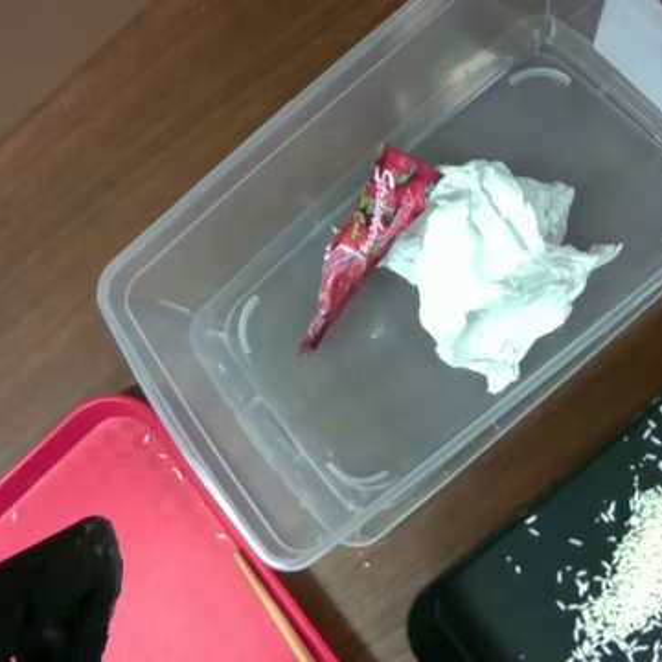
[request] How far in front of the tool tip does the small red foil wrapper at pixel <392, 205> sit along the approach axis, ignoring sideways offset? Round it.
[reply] Estimated 28 cm.
